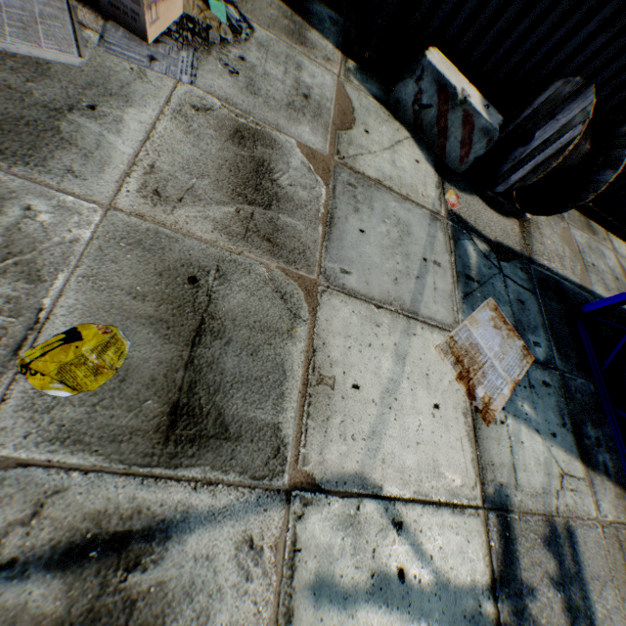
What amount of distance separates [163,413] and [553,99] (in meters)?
6.93

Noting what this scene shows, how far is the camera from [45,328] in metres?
2.09

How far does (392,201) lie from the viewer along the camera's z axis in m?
4.44

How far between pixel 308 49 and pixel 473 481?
643 centimetres

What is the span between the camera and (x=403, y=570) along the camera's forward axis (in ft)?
8.30

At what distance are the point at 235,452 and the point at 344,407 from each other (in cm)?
103

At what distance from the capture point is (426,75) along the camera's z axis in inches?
194

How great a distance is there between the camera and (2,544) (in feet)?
5.42

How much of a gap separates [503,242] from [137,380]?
584cm

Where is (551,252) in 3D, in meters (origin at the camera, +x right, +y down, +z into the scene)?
(4.69, -1.19, 6.17)

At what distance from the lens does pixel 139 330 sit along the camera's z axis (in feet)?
7.68

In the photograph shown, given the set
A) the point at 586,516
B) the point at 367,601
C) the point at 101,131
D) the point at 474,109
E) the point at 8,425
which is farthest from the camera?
the point at 474,109

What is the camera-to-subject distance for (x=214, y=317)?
2635 millimetres

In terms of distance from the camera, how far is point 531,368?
4387 mm

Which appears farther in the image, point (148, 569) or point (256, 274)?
point (256, 274)

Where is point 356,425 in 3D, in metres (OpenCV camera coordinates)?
(0.39, 1.02, 2.84)

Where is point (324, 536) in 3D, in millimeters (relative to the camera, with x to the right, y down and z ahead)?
(85, 1688, 2363)

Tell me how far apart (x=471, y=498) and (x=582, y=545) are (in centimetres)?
171

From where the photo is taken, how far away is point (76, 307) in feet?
7.27

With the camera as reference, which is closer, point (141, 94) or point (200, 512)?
point (200, 512)

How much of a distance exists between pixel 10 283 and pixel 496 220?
21.6ft

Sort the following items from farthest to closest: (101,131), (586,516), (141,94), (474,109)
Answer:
1. (474,109)
2. (586,516)
3. (141,94)
4. (101,131)
